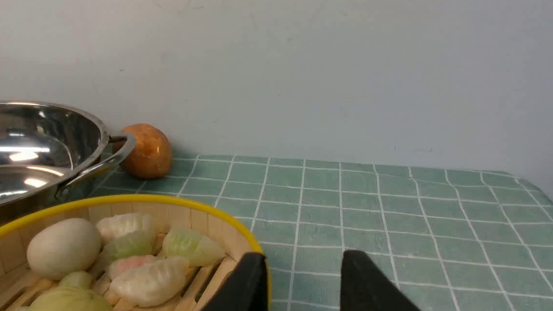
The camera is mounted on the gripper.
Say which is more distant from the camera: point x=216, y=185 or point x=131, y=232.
Point x=216, y=185.
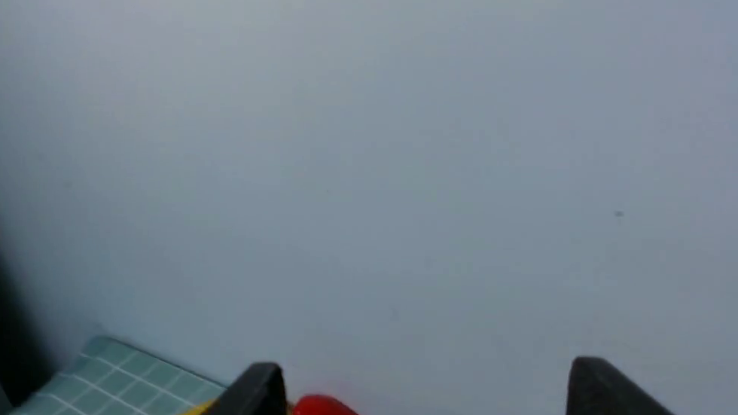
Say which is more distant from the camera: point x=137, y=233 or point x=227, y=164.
Point x=137, y=233.
